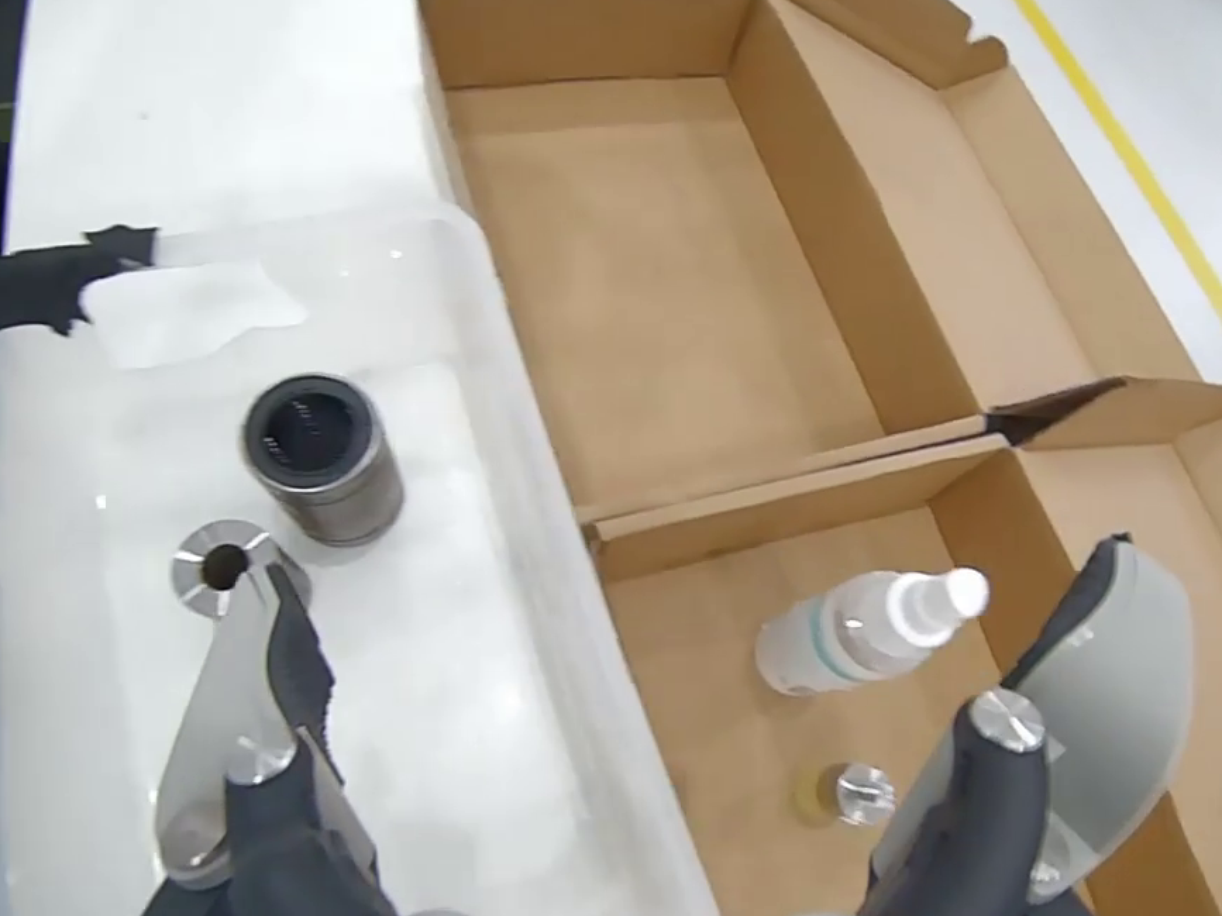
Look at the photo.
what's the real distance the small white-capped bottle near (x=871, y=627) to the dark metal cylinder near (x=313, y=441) Approximately 9.0 inches.
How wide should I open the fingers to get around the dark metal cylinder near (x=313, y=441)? Best guess: 1.9 inches.
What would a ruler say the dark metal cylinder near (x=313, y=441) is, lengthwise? Maybe 2.9 inches.
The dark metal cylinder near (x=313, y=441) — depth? The dark metal cylinder near (x=313, y=441) sits about 10.7 inches away.
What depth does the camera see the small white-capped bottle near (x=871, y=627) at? 9.1 inches or so.
